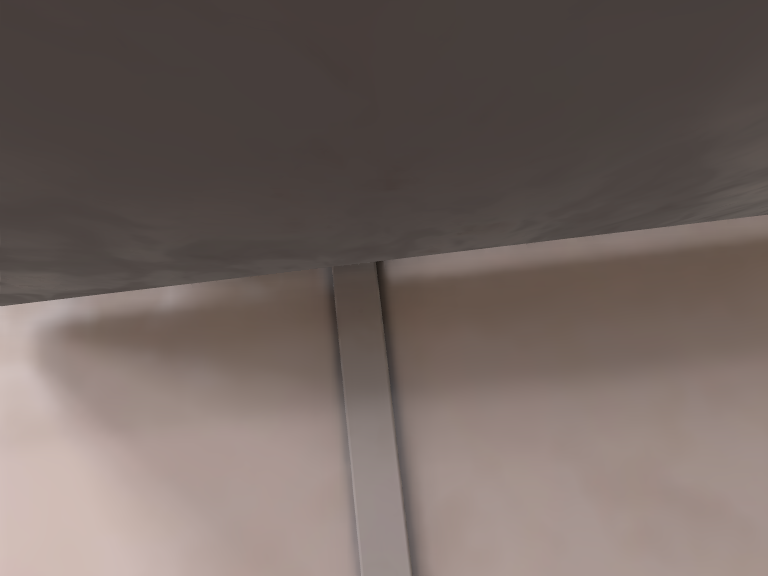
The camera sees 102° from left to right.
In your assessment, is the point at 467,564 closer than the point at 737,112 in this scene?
No

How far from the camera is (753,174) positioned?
11.6 centimetres

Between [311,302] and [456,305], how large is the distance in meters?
0.10

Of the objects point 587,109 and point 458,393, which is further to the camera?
point 458,393

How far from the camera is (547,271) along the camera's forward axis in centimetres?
21.8

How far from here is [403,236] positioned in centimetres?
13.9

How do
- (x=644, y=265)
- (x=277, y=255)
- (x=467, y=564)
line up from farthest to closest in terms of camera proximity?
(x=644, y=265) > (x=467, y=564) > (x=277, y=255)

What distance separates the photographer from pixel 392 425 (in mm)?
195

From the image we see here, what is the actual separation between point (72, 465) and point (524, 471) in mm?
291

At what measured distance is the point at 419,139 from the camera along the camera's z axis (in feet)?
0.23

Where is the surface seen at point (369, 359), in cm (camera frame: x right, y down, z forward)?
(-0.9, 4.6, 20.1)

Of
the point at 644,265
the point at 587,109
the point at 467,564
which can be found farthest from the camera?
the point at 644,265

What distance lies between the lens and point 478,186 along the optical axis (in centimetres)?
9.8

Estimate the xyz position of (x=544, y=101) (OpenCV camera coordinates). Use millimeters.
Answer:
(32, -38, 63)

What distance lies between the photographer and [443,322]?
0.21 m

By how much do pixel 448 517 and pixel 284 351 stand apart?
14.8 centimetres

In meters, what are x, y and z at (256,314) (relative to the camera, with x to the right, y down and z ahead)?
(-0.088, 0.018, 0.217)

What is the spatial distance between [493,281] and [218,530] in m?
0.24

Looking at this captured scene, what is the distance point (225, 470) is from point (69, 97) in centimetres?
21.8

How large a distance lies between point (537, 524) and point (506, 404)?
7.2cm

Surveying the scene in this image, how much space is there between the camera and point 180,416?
0.21m

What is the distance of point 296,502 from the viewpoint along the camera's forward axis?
7.79 inches

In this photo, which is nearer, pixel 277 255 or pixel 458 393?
pixel 277 255
